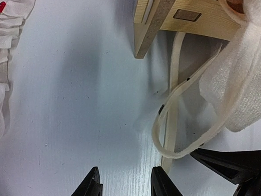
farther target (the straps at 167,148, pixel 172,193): The straps at 167,148.
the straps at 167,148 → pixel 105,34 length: 153 millimeters.
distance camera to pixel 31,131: 147 millimeters.
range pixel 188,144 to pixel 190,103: 49 millimeters.
